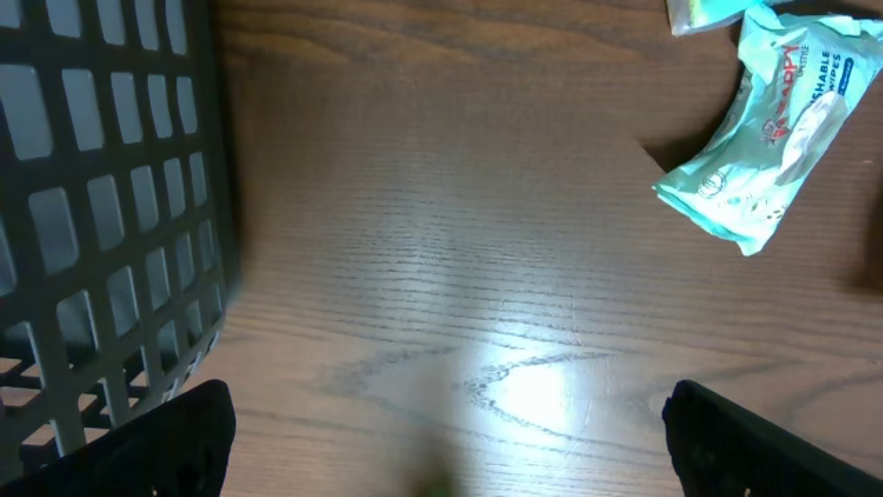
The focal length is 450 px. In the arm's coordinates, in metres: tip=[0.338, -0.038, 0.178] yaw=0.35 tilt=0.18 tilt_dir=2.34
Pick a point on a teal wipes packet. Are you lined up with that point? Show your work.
Teal wipes packet: pixel (810, 57)
Going straight down, the gripper lands at: (466, 215)
Gap right in the image ≈ 0.153 m
Gap up in the image ≈ 0.086 m
Image right, in the arm's axes = (cos(yaw), sin(yaw)) = (cos(0.35), sin(0.35)) = (0.939, 0.343)
Image up, in the arm's axes = (-sin(yaw), cos(yaw)) = (-0.343, 0.939)
Move = gap right · image right + gap up · image up = 0.153 · (0.939, 0.343) + 0.086 · (-0.343, 0.939) = (0.114, 0.133) m
Target = tip + move = (0.338, -0.038) + (0.114, 0.133) = (0.452, 0.095) m
Length of the move = √(0.114² + 0.133²) = 0.175 m
Lined up (within 0.02 m)? 0.175 ≥ 0.02, so no
